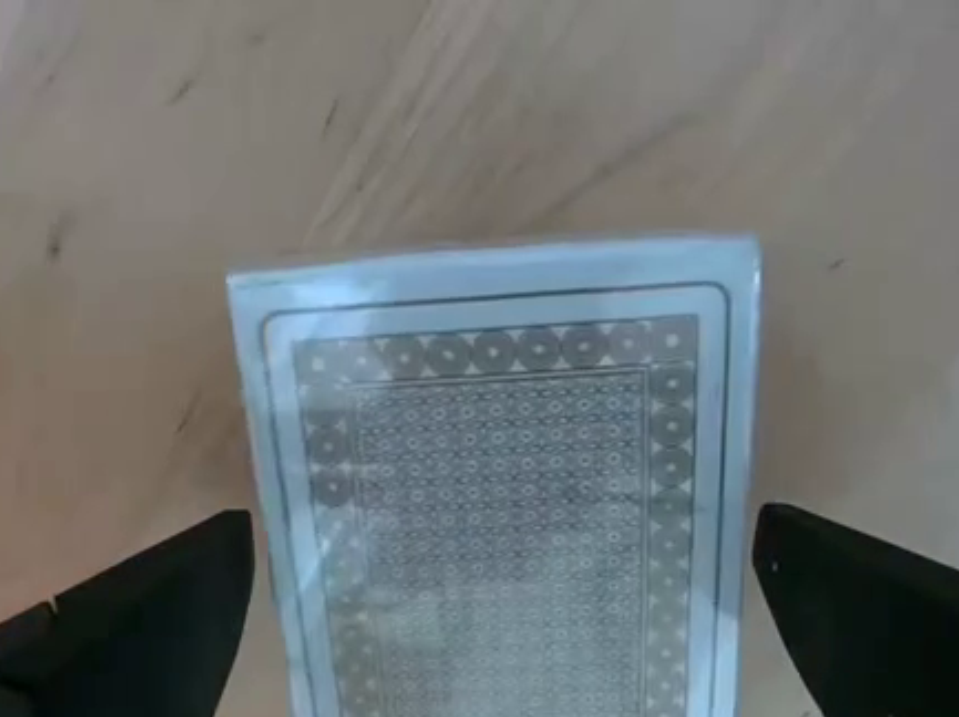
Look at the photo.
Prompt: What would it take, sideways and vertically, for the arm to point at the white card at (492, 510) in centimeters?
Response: 0.2 centimetres left, 1.0 centimetres up

